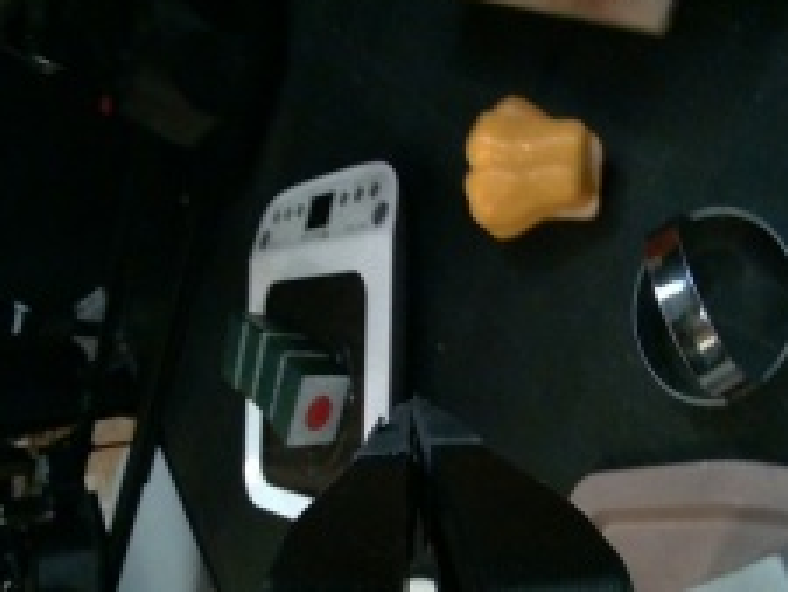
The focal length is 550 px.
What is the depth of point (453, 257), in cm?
33.7
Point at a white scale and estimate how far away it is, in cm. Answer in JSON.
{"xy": [316, 243], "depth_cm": 39.1}
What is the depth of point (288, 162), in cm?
47.4
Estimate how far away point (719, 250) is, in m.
0.231
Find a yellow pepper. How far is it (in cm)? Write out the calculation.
Position in the image: (530, 166)
Endpoints: (471, 168), (600, 168)
Span in the image = 600 - 471 = 129 px
Actual span ≈ 6.1 cm
Distance from the camera = focal length · actual span / span in the image = 550 · 6.1 / 129 = 26.0 cm
